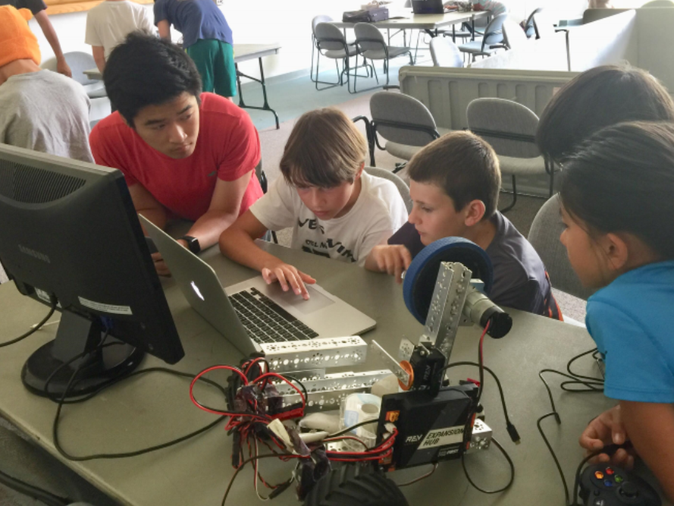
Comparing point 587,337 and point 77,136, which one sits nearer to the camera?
point 587,337

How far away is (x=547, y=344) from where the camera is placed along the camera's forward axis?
103 centimetres

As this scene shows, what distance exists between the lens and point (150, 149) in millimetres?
1670

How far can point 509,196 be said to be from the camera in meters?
3.48

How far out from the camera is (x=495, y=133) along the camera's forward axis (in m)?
2.68

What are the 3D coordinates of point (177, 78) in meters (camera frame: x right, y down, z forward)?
(-0.39, -0.43, 1.41)

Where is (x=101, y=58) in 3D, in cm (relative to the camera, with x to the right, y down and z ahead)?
(-176, -146, 432)

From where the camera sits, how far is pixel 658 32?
4155 mm

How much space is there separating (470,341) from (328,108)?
0.81 meters

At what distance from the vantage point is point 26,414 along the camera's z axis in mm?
976

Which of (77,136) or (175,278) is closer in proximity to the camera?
(175,278)

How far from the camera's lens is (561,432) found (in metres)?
0.84

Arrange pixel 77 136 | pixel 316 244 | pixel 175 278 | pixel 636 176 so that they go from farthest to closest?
pixel 77 136, pixel 316 244, pixel 175 278, pixel 636 176

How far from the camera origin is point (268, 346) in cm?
92

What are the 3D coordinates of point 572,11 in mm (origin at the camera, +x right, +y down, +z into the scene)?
(3287, -3360, 7802)

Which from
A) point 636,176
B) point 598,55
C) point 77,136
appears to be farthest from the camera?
point 598,55

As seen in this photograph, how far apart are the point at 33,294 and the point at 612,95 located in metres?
1.40

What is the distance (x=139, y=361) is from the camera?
109 cm

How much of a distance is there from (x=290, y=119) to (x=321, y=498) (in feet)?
17.3

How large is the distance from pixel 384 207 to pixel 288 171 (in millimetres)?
280

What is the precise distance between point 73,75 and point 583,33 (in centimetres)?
415

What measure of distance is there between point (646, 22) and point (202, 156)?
12.9 feet

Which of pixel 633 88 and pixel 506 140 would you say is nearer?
pixel 633 88
